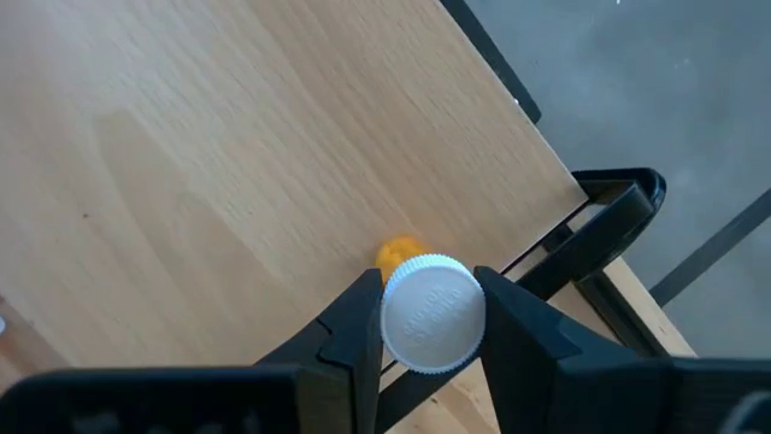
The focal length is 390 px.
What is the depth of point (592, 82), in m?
1.130
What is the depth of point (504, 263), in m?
0.157
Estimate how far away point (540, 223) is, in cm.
15.6
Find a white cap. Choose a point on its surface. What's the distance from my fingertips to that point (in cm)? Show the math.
Where the fingertips would meet: pixel (432, 285), depth ~ 10.9 cm
White cap: pixel (431, 311), depth ~ 9.1 cm
Forward = object depth - fingertip depth = 9.1 - 10.9 = -1.8 cm
Right of the fingertips ~ -0.2 cm
Down from the fingertips ~ 0.3 cm
Distance = sqrt(forward**2 + right**2 + down**2) = sqrt((-1.8)**2 + (-0.2)**2 + 0.3**2) = 1.8 cm
